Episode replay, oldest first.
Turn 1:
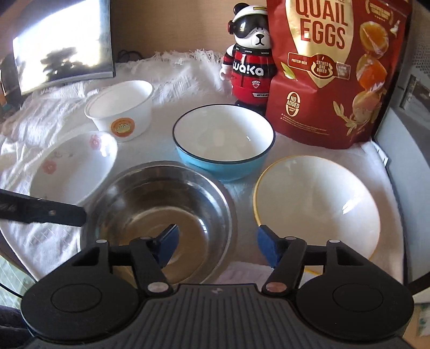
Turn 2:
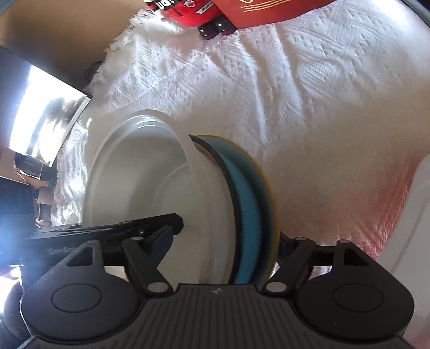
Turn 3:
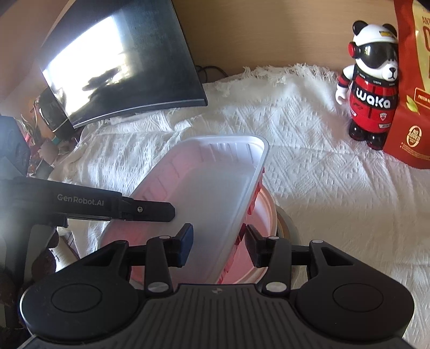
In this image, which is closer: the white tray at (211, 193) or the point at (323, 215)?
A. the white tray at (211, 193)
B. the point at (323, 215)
A
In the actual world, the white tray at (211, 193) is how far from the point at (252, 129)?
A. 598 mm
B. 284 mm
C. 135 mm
B
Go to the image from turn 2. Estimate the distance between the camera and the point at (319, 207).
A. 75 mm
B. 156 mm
B
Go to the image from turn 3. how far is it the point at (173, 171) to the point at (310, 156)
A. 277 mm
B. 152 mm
A
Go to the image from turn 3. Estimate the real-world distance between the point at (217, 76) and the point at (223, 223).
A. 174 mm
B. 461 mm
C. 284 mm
B
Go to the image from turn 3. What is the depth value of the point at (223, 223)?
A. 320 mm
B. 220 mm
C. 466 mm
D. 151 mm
D
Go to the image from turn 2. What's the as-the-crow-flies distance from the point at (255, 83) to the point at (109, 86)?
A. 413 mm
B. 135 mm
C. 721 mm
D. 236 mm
A
